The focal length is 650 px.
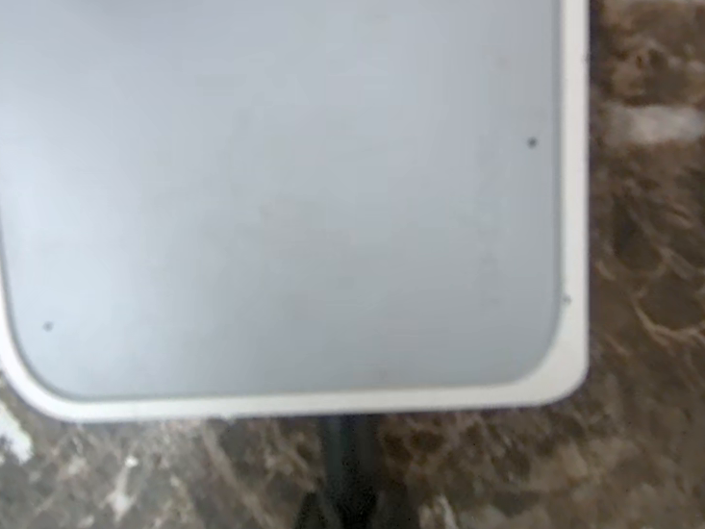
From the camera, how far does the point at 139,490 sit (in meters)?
0.110

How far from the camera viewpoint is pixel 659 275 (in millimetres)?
96

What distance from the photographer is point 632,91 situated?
8.8 cm

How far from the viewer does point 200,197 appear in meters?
0.073

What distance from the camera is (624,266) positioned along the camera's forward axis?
9.6 centimetres

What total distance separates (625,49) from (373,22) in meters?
0.041

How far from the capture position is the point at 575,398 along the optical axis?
102 millimetres

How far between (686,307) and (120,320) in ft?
0.258

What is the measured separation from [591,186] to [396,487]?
53 mm

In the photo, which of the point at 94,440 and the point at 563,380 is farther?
the point at 94,440

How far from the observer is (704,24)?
0.085m

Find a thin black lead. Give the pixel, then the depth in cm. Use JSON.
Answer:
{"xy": [345, 450], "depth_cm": 9.8}

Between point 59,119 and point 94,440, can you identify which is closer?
point 59,119

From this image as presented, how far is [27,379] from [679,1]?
0.095 m

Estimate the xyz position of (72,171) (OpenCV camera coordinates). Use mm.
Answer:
(-32, -10, 73)

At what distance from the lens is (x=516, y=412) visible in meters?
0.103

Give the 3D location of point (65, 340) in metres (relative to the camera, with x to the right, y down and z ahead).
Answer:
(-0.033, 0.008, 0.078)

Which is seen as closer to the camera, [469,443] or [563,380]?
[563,380]
